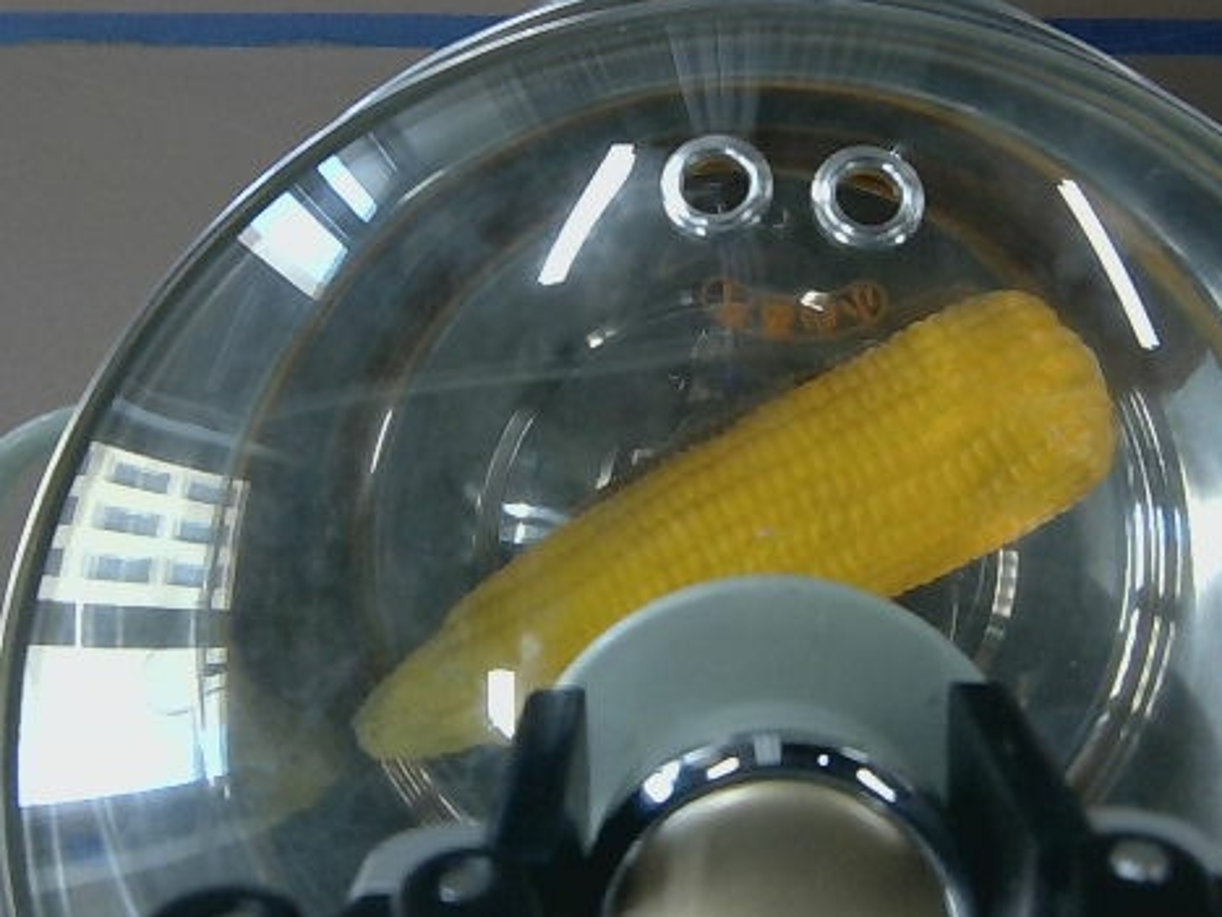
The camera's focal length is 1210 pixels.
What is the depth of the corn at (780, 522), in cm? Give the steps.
Real size ≈ 17.0 cm
Edge pixels: (358, 734), (1094, 366)
Apparent size = sqrt((1094 - 358)^2 + (734 - 366)^2) = 823 px
Depth = focal length * real size / apparent size = 1210 * 17.0 / 823 = 25.0 cm
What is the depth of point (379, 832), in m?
0.243
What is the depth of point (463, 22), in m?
0.343
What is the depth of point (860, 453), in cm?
24.9
